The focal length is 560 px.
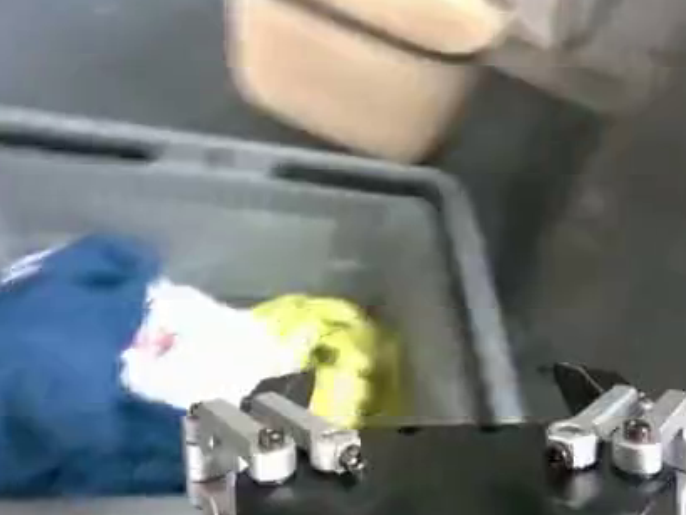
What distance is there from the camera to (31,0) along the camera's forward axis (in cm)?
101.9

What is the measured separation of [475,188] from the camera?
83.6 centimetres

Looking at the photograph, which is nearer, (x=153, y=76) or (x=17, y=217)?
(x=17, y=217)

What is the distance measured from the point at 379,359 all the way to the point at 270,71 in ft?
1.489

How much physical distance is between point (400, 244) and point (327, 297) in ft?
0.347

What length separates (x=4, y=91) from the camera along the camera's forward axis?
82.5 cm

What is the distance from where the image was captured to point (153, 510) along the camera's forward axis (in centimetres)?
29.5

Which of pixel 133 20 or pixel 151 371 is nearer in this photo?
pixel 151 371

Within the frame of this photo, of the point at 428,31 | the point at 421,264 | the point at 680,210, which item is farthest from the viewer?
the point at 428,31

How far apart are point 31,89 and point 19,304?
0.524 metres

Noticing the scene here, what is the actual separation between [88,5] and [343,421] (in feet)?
3.051

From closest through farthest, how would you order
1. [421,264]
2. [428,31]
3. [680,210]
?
1. [680,210]
2. [421,264]
3. [428,31]

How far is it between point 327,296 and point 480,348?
222 millimetres

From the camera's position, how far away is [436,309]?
46.3 centimetres

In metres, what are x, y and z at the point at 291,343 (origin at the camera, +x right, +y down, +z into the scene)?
(-0.045, 0.077, 0.514)

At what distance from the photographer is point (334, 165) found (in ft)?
1.599

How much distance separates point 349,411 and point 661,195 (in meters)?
0.302

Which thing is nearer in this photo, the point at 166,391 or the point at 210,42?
the point at 166,391

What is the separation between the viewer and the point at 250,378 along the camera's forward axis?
47.6cm

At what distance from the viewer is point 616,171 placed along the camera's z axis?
40.8 centimetres

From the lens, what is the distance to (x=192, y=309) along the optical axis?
51.9 centimetres

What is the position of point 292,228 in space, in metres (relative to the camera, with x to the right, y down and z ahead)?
(-0.045, -0.027, 0.526)

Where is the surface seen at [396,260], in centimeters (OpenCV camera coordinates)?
(5.4, 0.3, 54.0)
